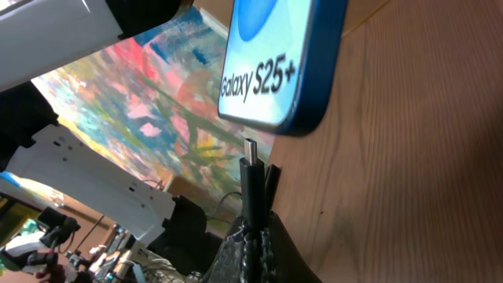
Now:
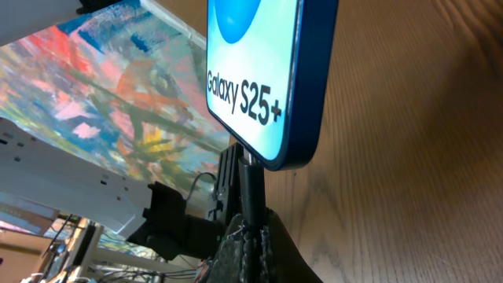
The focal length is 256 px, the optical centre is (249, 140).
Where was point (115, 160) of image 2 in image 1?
[172, 159]
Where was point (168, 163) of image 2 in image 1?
[218, 169]
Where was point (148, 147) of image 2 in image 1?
[200, 151]
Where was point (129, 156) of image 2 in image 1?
[184, 157]
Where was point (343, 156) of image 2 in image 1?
[375, 204]
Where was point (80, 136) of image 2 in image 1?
[145, 134]
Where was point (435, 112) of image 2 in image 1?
[499, 174]
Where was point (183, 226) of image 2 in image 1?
[200, 244]
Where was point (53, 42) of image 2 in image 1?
[130, 52]
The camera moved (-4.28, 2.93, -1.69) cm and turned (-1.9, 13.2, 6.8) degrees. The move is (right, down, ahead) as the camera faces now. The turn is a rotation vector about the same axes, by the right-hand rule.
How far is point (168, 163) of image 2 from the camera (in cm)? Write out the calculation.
Match in image 1: (218, 169)
Lens distortion: small
Corrected for the turn = (218, 169) rotated by (1.9, -13.2, -6.8) degrees = (159, 169)
Parallax in x = 159 − 168 = -9 px, too small to triangulate
Estimated depth ≈ 136.6 cm
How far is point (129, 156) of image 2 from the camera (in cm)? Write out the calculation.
Match in image 1: (184, 157)
Lens distortion: small
Corrected for the turn = (184, 157) rotated by (1.9, -13.2, -6.8) degrees = (119, 162)
Parallax in x = 119 − 129 = -10 px
Pixels from centre = 119 − 249 = -130 px
Depth = (focal length × move right − pixels from centre × move ahead) ÷ parallax = (256 × (-4.28) − (-130) × (-1.69)) ÷ (-10) = (-1095.68 − 219.7) ÷ (-10) = -1315.38 ÷ (-10) = 131.5 cm
